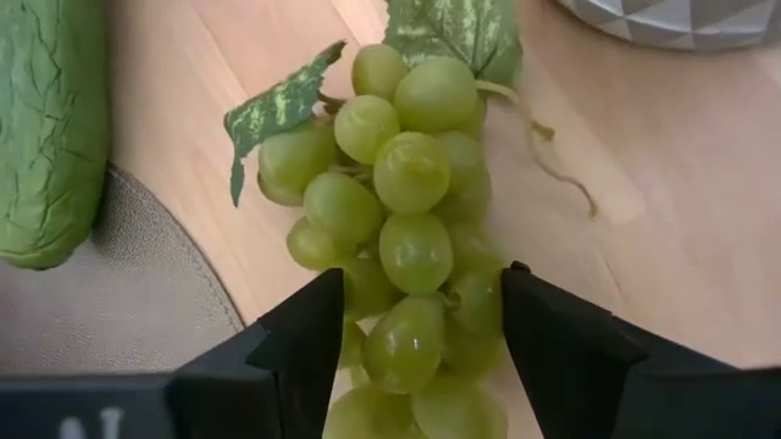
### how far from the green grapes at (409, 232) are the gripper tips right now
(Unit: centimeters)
2.4 centimeters

